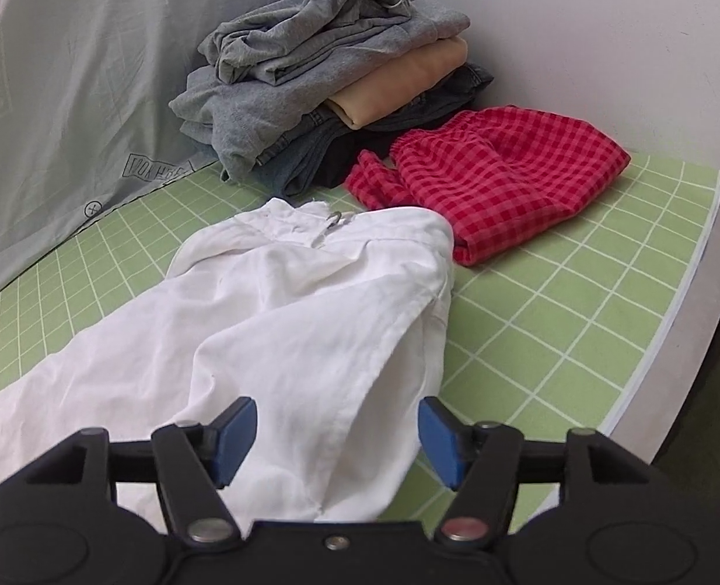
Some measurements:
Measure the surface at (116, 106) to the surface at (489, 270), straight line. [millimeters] 554 mm
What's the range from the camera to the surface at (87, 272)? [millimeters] 459 mm
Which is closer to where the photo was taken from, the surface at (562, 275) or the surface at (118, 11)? The surface at (562, 275)
